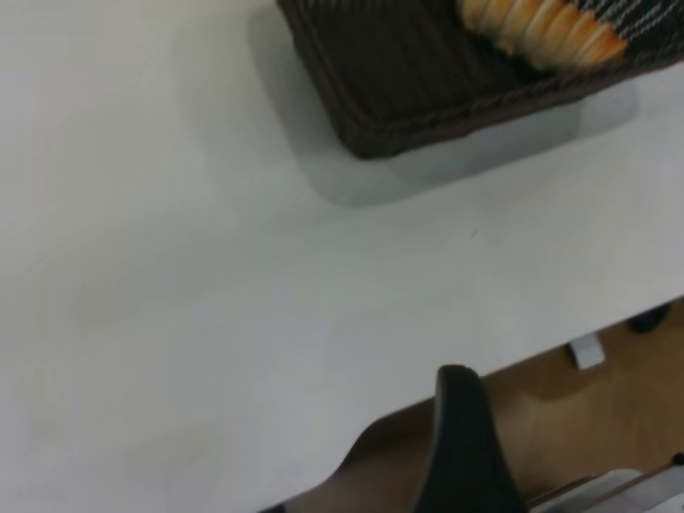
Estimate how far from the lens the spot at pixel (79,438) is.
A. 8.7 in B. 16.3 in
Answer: B.
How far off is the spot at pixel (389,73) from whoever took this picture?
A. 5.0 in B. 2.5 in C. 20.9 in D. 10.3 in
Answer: C.
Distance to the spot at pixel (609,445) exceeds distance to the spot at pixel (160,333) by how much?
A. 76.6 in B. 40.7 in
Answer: B.
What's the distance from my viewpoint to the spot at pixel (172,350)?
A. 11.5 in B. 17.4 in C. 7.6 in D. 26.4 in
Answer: B.
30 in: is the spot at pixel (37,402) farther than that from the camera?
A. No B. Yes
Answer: A.
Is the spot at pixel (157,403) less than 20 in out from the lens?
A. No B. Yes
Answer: B.
